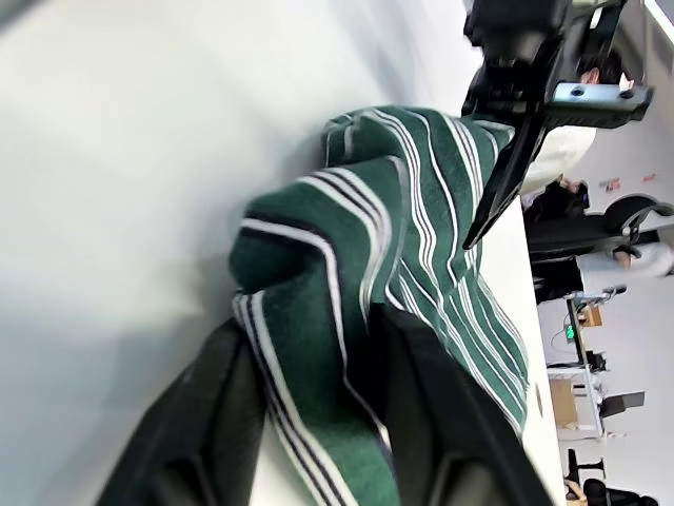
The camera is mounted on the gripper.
**distance camera the shirt near <316, 274>
In centimeters, please. Roughly is fine.**
About 8 centimeters from the camera.

**distance camera pixel <401, 60>
In centimeters, please. Roughly is fine.**
About 24 centimeters from the camera.

**distance camera pixel <158, 235>
In centimeters, please. Roughly is fine.**
About 9 centimeters from the camera.

**distance camera pixel <138, 236>
In centimeters, please. Roughly is fine.**
About 8 centimeters from the camera.

